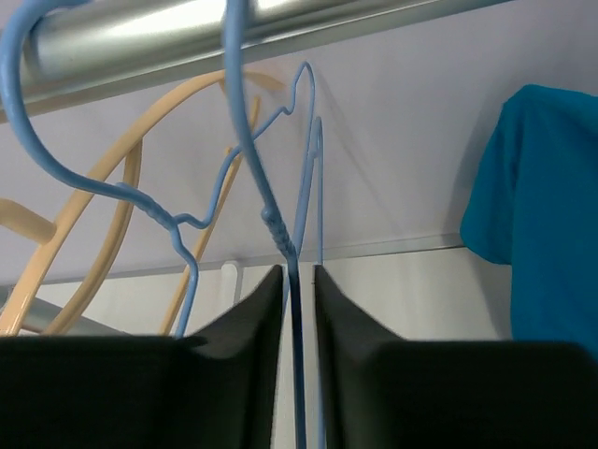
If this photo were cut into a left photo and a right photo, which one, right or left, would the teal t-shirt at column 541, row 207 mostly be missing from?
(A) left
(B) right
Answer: A
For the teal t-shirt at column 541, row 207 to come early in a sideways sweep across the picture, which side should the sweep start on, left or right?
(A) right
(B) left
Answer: A
